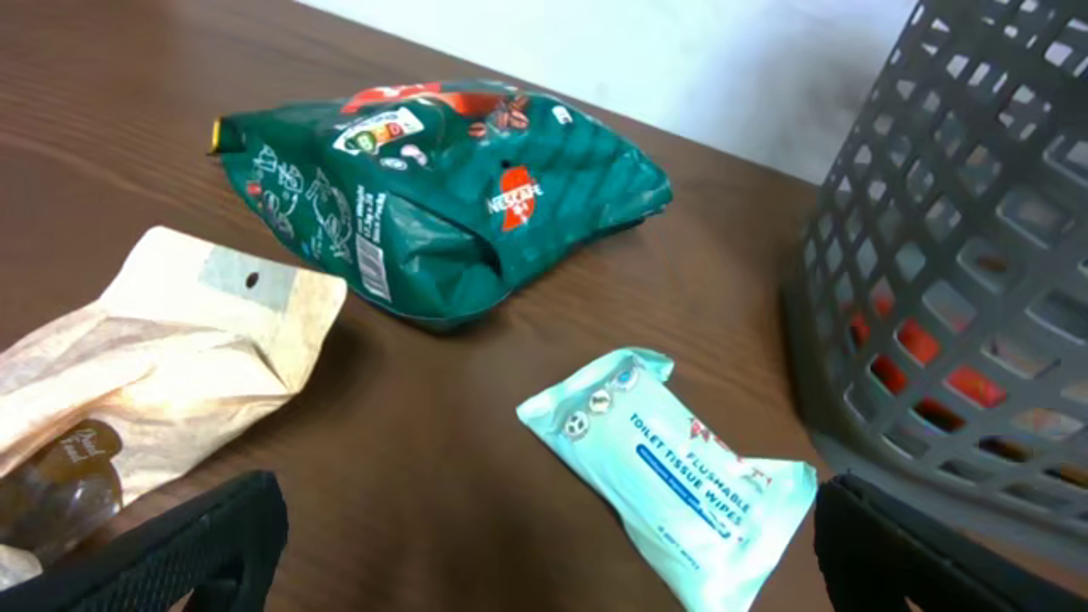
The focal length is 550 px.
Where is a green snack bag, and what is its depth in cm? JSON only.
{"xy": [453, 187], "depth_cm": 29.4}
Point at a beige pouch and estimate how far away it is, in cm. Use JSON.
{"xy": [153, 374], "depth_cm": 19.2}
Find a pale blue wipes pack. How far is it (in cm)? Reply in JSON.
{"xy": [670, 476], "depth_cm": 22.6}
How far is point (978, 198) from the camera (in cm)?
21.4
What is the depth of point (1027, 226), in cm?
19.9
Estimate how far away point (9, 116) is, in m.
0.342
